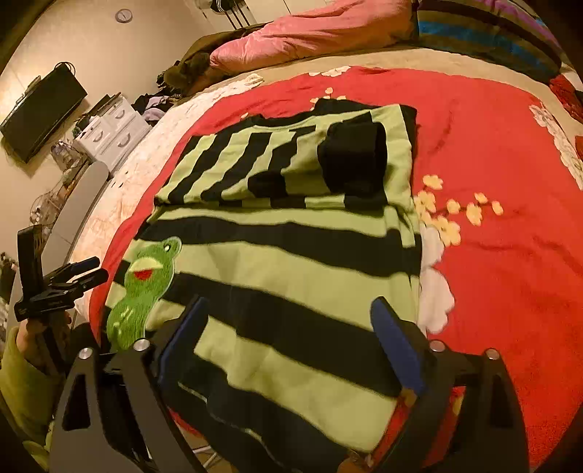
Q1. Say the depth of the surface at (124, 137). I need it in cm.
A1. Looks like 124.6 cm.

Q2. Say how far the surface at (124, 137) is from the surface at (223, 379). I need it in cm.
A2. Close to 186.8 cm.

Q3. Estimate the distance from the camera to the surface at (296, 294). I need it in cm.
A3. I'd say 16.5 cm.

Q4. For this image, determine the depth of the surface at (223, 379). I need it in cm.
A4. It's roughly 16.1 cm from the lens.

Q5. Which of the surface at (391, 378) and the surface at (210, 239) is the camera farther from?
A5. The surface at (210, 239) is farther.

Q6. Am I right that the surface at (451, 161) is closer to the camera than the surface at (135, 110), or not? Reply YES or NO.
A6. YES

